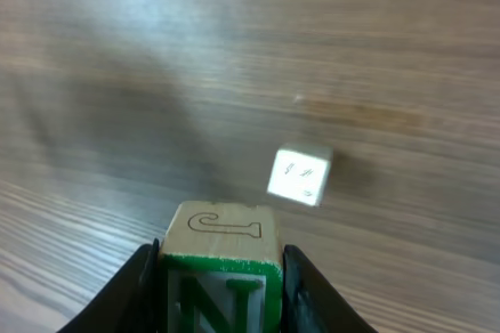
How far does the pale block at (300, 169) sit to either side of the jaws, in meters? Round it.
Answer:
Right by 0.05 m
Estimate how much forward motion is left before the fingertips draw even with the pale block at (300, 169). (in meters) Round it.
Answer:
Approx. 0.12 m
